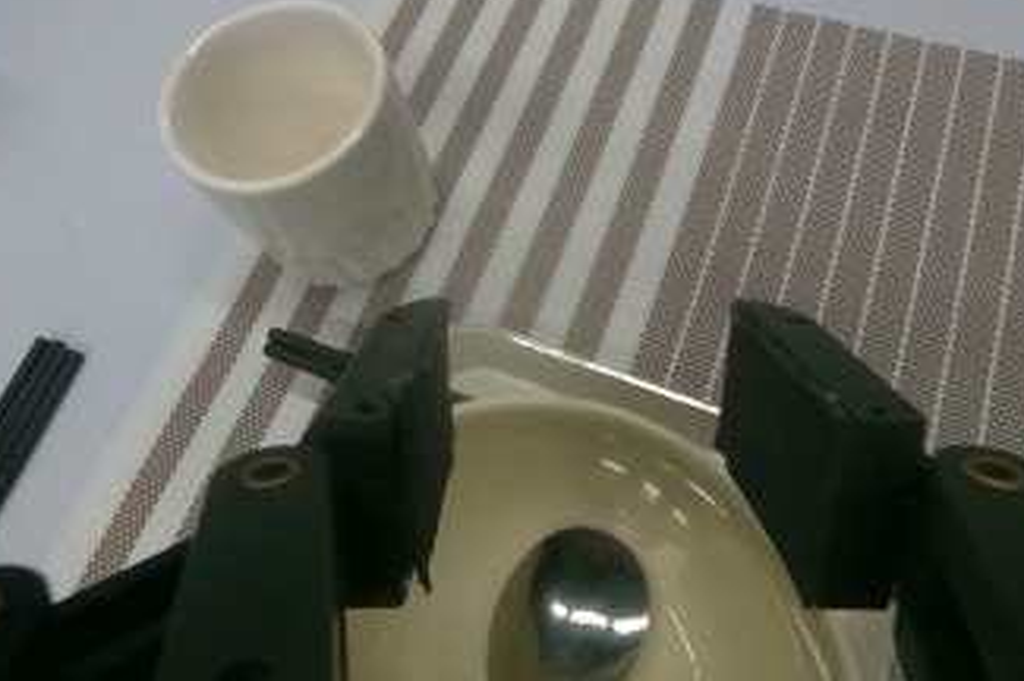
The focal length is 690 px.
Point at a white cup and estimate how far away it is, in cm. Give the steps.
Position in the image: (288, 121)
Edges: (207, 31), (421, 245)
Span in the image = sqrt((421 - 207)^2 + (245 - 31)^2) = 303 px
Real span ≈ 8.7 cm
Depth = focal length * real span / span in the image = 690 * 8.7 / 303 = 19.8 cm
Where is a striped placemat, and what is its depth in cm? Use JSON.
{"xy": [704, 149], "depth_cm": 24.0}
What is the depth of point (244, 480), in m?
0.067
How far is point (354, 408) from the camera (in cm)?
7.4
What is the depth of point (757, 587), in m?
0.149
